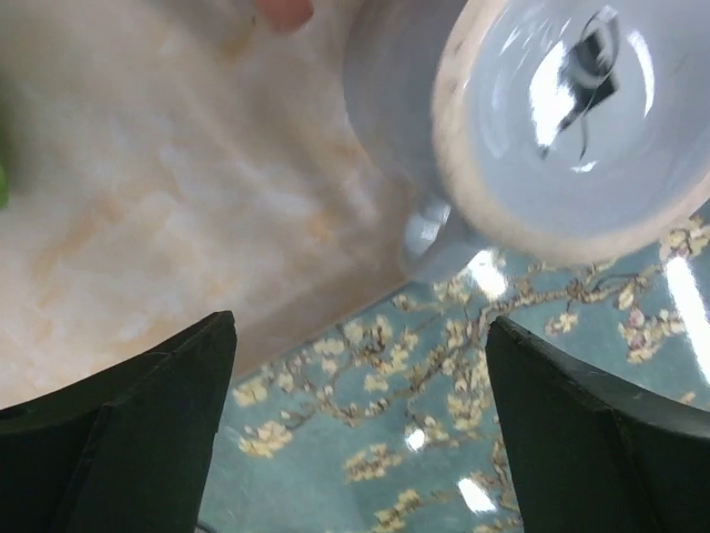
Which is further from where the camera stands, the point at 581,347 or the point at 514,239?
the point at 581,347

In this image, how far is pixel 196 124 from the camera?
0.17 meters

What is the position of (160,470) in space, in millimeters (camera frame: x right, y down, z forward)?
(-39, 41, 96)

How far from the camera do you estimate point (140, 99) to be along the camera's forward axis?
16.8 cm

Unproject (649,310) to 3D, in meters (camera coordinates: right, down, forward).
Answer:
(0.135, 0.020, 0.217)

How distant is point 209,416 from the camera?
0.13 metres

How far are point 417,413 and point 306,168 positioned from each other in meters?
0.13

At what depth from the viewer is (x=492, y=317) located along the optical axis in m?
0.21

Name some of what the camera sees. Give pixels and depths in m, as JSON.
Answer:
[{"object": "pale blue mug", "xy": [588, 111], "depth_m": 0.097}, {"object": "flowered tray", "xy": [367, 444], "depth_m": 0.236}]

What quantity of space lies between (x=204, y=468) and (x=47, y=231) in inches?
4.75

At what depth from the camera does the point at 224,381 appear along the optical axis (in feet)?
0.47

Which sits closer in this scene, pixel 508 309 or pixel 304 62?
pixel 304 62

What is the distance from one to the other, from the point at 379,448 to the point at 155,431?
0.532ft

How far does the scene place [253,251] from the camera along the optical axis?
19.6 cm

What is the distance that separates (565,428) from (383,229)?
11.8 cm

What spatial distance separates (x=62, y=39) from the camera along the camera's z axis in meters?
0.16

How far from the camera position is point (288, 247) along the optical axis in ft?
0.64

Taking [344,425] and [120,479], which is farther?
[344,425]
